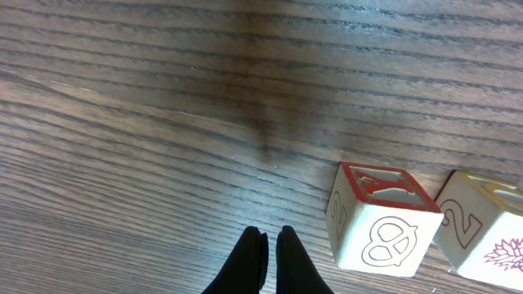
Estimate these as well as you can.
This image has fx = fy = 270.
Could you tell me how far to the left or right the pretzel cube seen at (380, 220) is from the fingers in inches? right 1.6
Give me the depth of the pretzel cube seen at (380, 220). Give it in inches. 3.5
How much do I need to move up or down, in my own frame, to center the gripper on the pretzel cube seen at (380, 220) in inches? up 0.4
